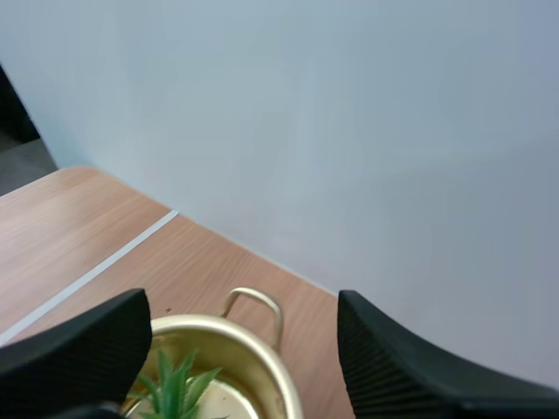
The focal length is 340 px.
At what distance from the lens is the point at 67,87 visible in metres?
0.452

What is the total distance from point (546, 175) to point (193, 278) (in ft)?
1.097

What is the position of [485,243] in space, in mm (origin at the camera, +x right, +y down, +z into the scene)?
(147, 22, 242)

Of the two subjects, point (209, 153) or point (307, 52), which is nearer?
point (307, 52)

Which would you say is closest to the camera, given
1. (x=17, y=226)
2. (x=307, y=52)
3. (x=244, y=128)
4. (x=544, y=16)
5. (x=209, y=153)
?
(x=544, y=16)

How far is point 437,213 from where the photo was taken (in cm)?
25.0

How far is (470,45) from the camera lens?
17.9cm

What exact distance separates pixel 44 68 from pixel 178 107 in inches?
10.18

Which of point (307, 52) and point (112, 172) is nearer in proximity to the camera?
point (307, 52)

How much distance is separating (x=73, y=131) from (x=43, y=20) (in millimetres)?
165

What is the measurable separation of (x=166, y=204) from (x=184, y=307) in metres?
0.175

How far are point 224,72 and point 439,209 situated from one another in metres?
0.204

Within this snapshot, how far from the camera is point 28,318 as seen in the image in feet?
1.102

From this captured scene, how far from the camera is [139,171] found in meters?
0.472

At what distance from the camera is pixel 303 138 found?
279 millimetres

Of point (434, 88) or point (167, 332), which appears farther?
point (167, 332)

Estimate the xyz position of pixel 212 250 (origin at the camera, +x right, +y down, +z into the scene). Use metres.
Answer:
(-0.086, 0.047, 0.424)

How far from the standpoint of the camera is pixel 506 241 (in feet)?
0.761

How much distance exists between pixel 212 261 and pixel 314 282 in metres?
0.124

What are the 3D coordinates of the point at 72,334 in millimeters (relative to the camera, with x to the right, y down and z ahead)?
(-48, 28, 77)

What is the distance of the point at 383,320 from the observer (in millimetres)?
89

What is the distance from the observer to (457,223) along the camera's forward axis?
0.804ft

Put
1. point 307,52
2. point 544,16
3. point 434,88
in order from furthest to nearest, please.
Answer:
point 307,52, point 434,88, point 544,16
